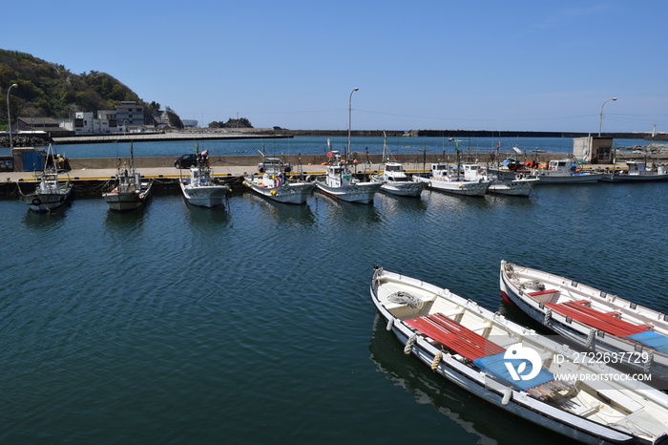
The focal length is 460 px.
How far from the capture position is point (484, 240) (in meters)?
33.6

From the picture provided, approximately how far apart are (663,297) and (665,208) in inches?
1188

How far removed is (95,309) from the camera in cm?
2145

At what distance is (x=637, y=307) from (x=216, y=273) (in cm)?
2053

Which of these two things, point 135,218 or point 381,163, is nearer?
point 135,218

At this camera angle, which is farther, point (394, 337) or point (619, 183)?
point (619, 183)

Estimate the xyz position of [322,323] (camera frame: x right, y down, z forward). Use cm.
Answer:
(-52, 439, 2003)

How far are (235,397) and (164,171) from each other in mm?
54050

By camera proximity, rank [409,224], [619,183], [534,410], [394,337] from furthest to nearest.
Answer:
[619,183], [409,224], [394,337], [534,410]

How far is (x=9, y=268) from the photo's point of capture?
27047mm

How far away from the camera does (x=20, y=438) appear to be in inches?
509

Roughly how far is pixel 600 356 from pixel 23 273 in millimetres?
28875

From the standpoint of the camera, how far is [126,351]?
696 inches

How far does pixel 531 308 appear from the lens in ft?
63.3

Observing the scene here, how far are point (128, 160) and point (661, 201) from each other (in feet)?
216

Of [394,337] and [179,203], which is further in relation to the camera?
[179,203]

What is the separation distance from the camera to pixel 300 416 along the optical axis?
1391cm

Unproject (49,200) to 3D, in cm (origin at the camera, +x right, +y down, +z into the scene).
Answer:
(-2681, -211, 4325)

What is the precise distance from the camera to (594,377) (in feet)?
45.3

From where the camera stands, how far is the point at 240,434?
1312cm

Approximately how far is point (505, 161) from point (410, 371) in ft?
210

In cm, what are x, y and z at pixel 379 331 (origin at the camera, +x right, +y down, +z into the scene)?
(190, 458, 1925)

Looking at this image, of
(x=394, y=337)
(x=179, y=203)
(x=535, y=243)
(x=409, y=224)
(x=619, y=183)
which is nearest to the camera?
(x=394, y=337)
